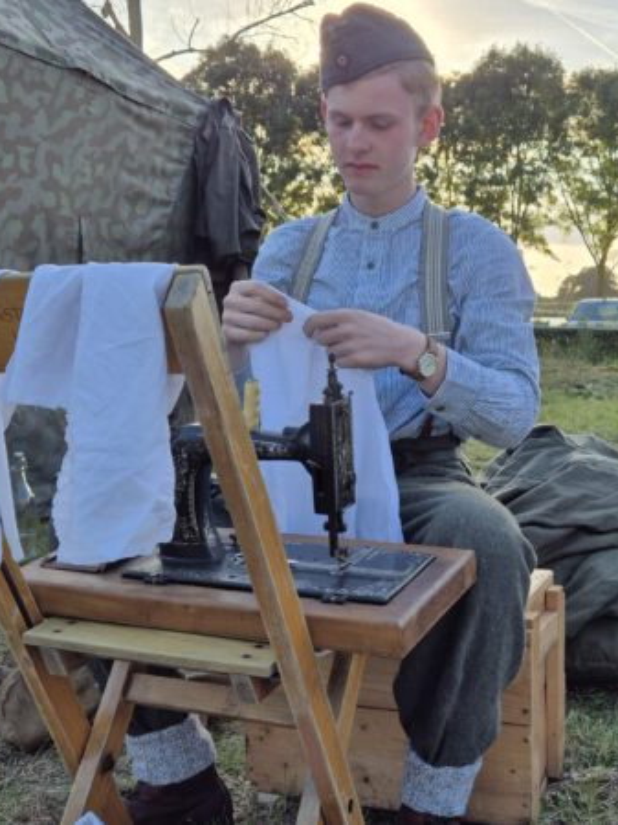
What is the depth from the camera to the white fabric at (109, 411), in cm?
123.1
